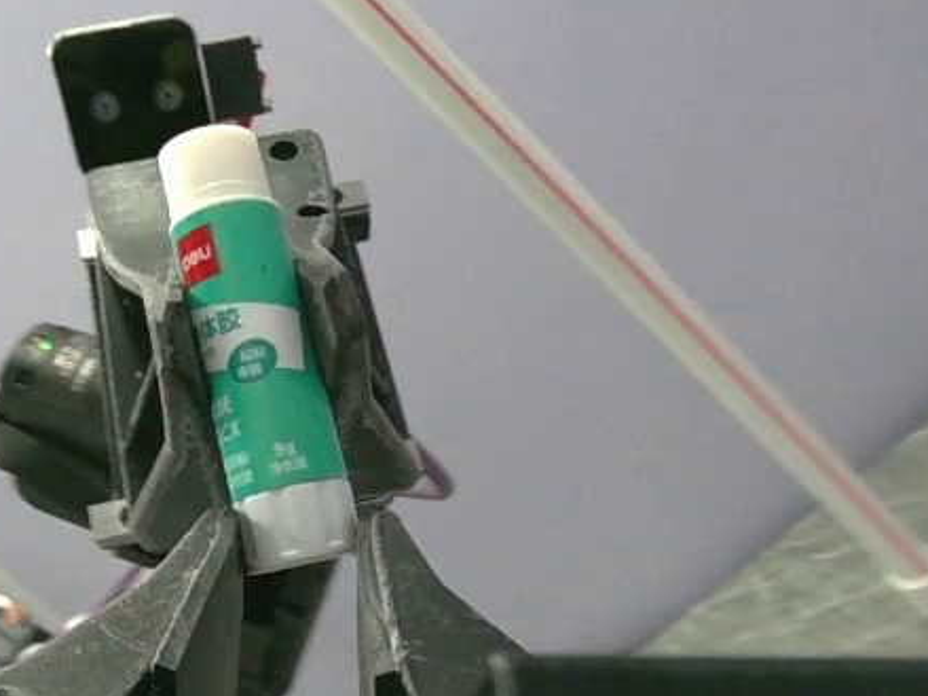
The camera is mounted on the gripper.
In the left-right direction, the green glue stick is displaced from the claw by 5 millimeters to the left.
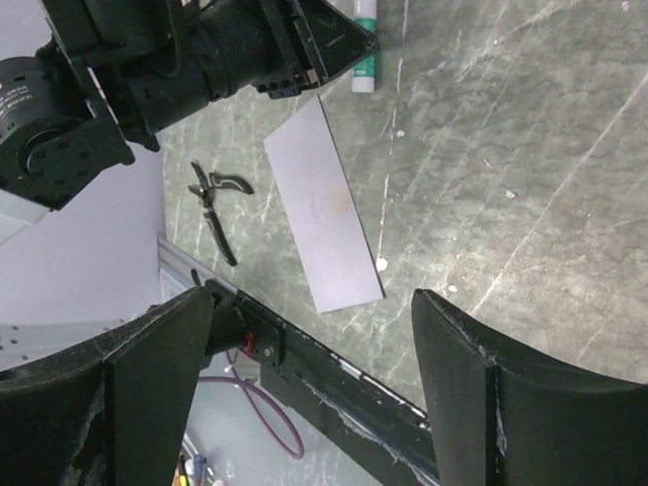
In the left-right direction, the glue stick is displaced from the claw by 34 millimeters to the right.
